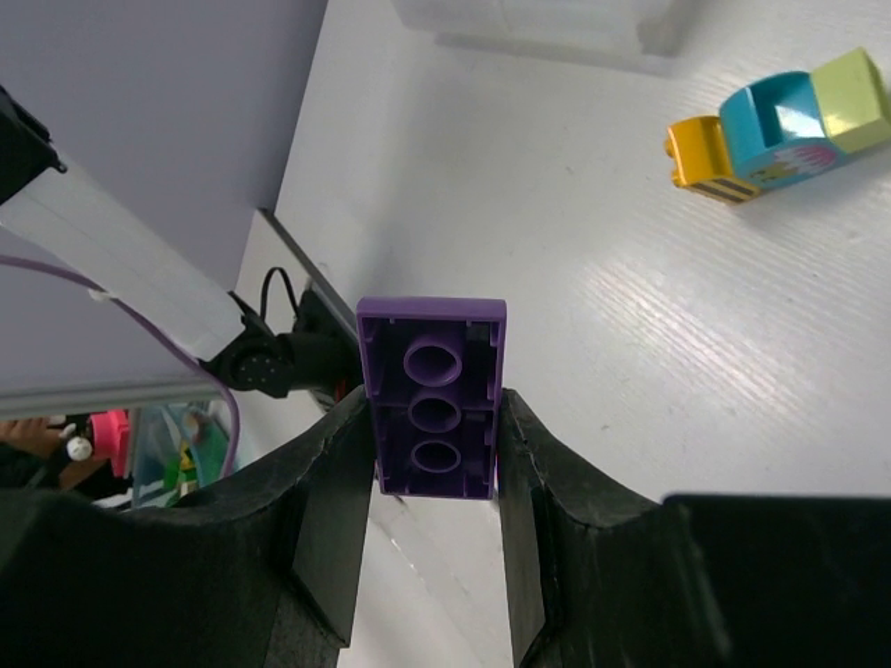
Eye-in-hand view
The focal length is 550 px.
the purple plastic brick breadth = 31 millimetres
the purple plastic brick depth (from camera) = 126 millimetres
